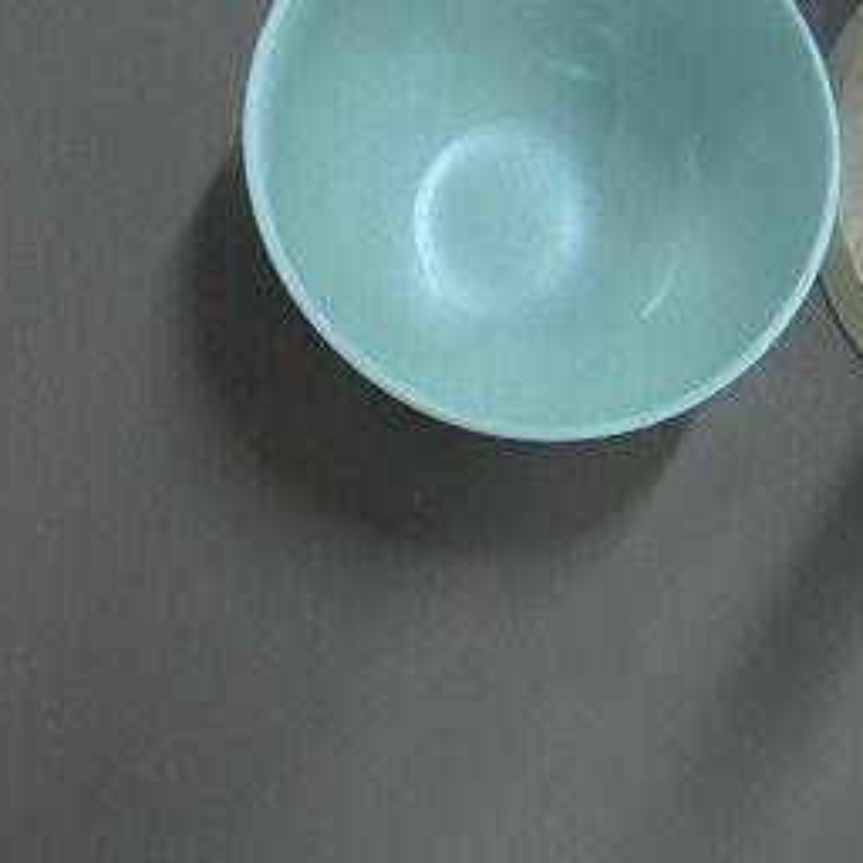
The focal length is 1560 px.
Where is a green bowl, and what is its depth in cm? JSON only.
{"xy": [544, 139], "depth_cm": 39.3}
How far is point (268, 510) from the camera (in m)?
0.39
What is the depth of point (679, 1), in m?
0.37
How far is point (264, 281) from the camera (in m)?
0.40
